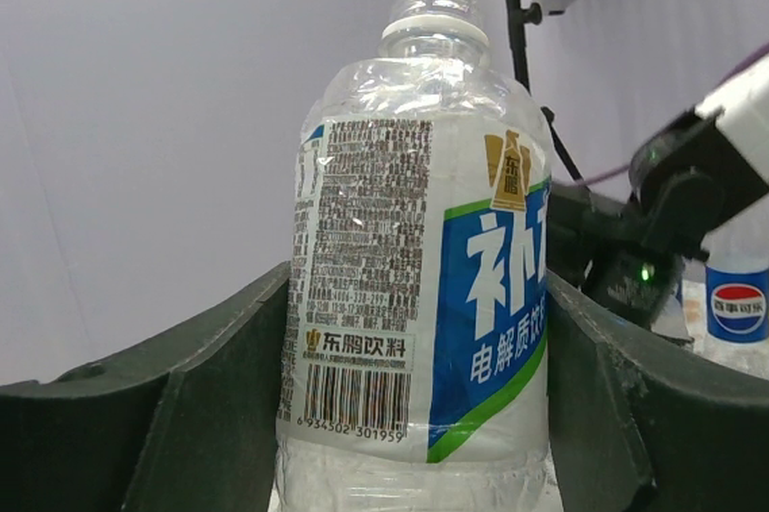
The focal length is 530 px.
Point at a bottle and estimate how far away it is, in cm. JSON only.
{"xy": [412, 418], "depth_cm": 10.4}
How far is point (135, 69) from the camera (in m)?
0.620
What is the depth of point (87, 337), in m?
0.614
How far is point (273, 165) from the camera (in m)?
0.735
